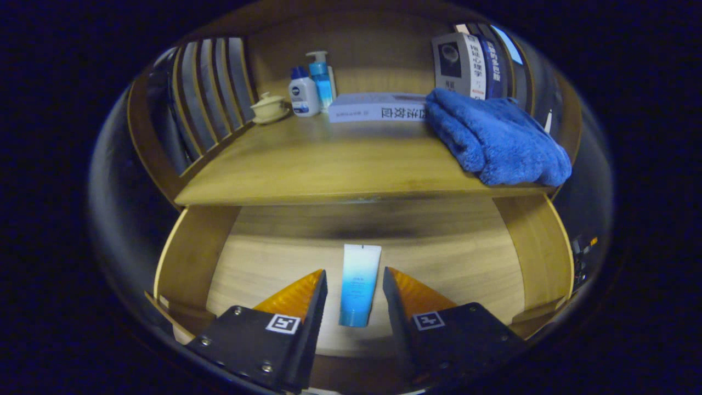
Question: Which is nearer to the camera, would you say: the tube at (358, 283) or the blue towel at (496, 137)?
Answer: The blue towel.

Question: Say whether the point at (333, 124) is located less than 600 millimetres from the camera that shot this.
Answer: Yes.

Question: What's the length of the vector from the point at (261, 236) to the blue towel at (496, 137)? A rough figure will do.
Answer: 333 millimetres.

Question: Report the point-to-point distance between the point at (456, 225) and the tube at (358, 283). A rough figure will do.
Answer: 167 millimetres.

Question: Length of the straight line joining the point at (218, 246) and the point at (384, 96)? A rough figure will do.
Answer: 441 millimetres.

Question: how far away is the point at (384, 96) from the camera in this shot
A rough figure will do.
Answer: 292 millimetres.

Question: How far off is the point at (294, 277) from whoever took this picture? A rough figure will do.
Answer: 206 millimetres.

